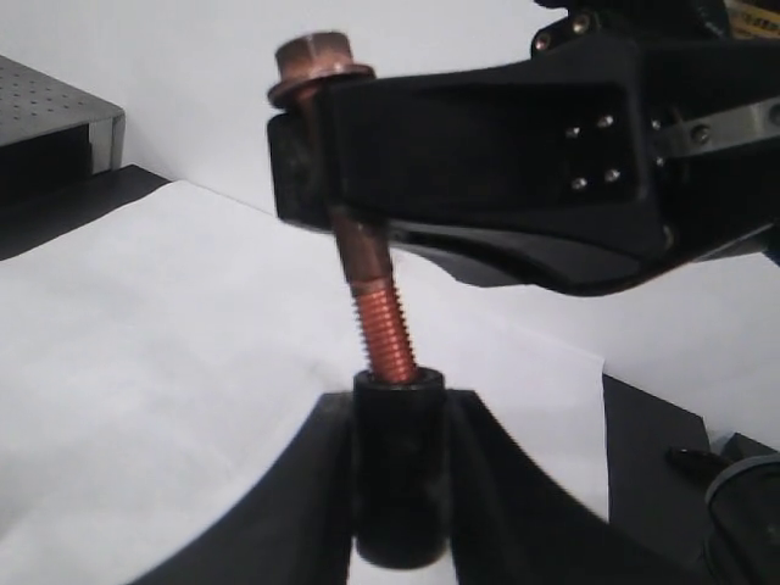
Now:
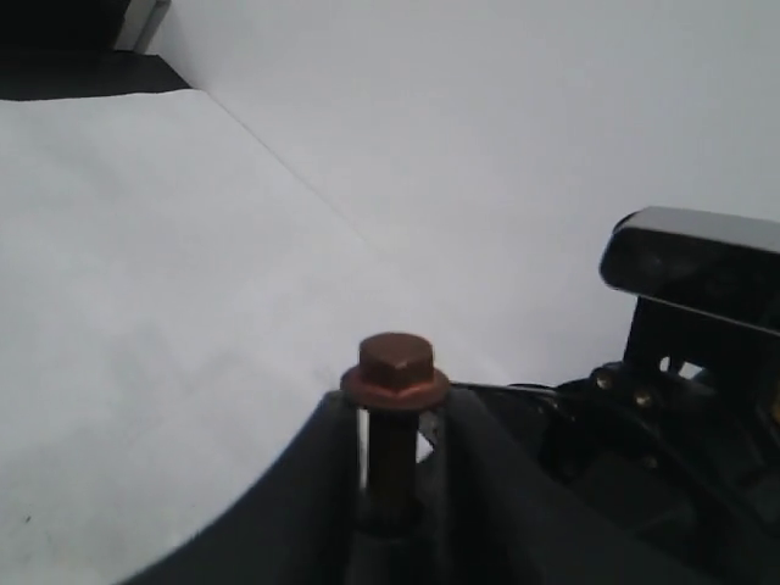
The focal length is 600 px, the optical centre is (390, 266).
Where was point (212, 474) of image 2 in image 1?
hidden
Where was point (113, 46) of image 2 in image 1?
[92, 172]
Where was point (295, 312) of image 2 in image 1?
[322, 353]
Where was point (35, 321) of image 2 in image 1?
[81, 445]
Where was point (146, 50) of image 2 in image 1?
[121, 164]
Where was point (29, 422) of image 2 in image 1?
[98, 537]
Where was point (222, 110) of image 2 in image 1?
[204, 191]
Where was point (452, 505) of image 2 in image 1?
on the gripper
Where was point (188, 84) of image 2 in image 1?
[167, 179]
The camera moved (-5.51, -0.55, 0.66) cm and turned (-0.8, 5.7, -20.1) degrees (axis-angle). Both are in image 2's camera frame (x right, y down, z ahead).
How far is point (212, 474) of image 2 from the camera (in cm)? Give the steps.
Same point in image 1: hidden, so can't triangulate
Estimated depth ≈ 39.6 cm
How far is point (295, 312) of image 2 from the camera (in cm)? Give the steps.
Same point in image 1: (322, 353)
Lens distortion: small
Corrected for the turn = (322, 353) rotated by (0.8, -5.7, 20.1) degrees = (237, 307)
Parallax in x = 237 - 295 = -58 px
Pixels from centre = 237 - 390 = -153 px
Depth = (focal length · move right - pixels from centre · move ahead) / parallax = (600 · (-5.51) - (-153) · 0.66) / (-58) = (-3306 - (-100.98)) / (-58) = -3205.02 / (-58) = 55.3 cm
